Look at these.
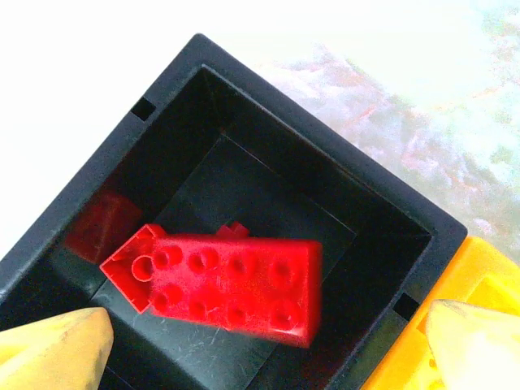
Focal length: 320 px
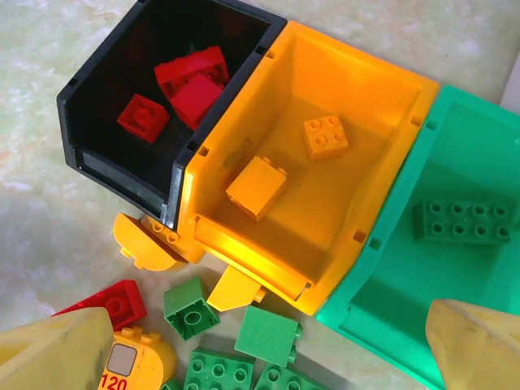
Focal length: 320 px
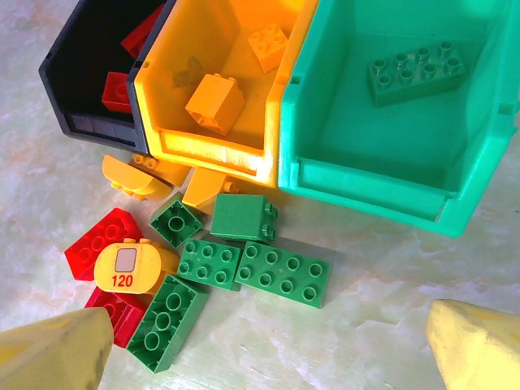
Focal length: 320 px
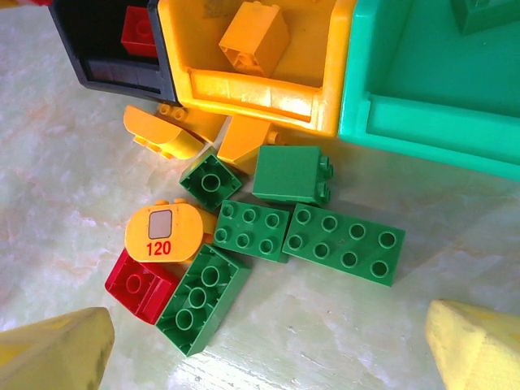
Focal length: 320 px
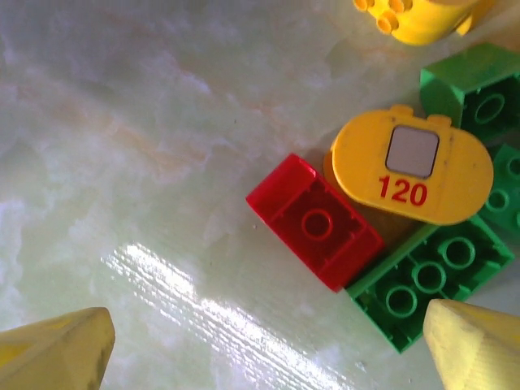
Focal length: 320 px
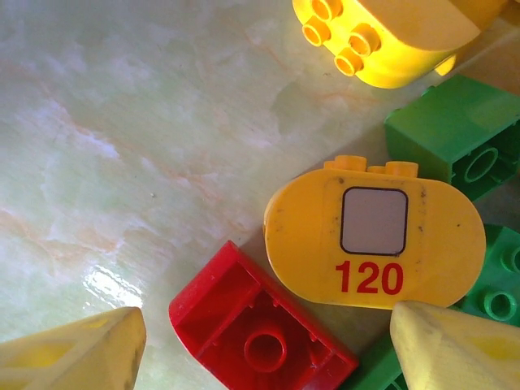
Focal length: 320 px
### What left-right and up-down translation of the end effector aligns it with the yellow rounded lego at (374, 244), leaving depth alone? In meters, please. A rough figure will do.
right 0.03 m, up 0.02 m

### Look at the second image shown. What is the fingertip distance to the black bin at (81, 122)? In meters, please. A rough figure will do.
0.24 m

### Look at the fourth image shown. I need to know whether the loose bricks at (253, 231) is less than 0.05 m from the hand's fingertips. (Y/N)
N

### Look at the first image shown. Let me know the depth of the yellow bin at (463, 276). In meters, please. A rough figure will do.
0.11 m

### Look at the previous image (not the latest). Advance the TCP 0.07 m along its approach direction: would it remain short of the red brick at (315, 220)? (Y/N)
N

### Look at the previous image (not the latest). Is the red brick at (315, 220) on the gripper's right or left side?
right

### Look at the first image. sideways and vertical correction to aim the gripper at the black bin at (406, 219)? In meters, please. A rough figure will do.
right 0.05 m, up 0.02 m

